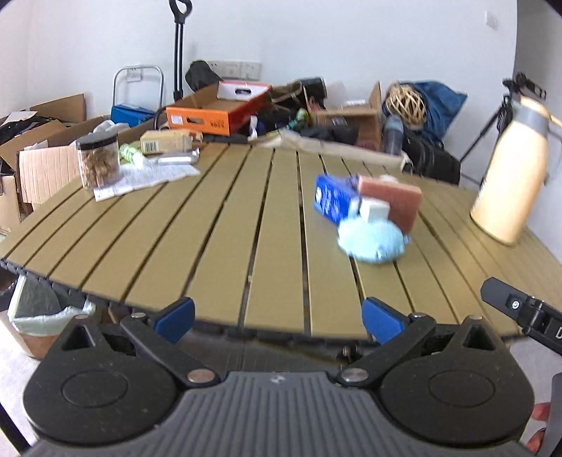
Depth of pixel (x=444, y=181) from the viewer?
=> about 848 mm
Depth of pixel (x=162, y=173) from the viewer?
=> about 468 mm
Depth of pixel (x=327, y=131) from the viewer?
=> about 676 mm
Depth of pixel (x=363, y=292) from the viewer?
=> about 271 mm
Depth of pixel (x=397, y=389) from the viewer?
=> about 51 mm
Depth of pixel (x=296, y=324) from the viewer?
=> about 229 mm
